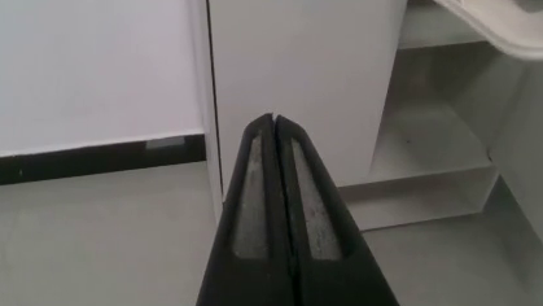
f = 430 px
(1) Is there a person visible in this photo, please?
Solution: No, there is no person visible in the photo.
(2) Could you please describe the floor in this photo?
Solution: It is a plain, light grey floor.
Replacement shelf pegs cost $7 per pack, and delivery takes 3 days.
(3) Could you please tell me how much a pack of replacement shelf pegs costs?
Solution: A pack of replacement shelf pegs costs $7.
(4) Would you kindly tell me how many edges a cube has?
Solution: Twelve edges
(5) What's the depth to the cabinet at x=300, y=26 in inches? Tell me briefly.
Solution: The camera is 22.0 inches from the cabinet at x=300, y=26.
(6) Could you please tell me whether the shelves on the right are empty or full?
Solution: The shelves that can be seen on the right look empty.
